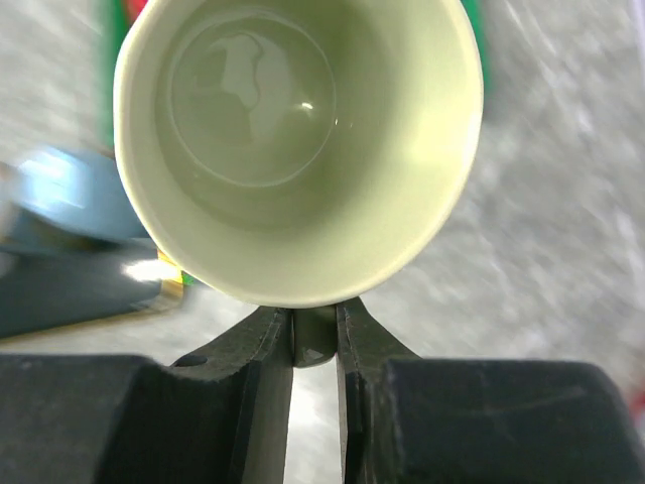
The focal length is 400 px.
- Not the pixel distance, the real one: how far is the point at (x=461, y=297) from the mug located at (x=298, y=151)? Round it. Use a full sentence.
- The vector from the point at (x=461, y=297) to the mug located at (x=298, y=151) has a length of 28cm.
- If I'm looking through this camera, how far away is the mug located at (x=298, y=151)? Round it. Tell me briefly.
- The depth of the mug located at (x=298, y=151) is 17cm.
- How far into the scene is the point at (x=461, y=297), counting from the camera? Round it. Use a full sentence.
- The photo places the point at (x=461, y=297) at a depth of 39cm.
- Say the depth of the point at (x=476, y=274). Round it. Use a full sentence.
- The point at (x=476, y=274) has a depth from the camera of 39cm.
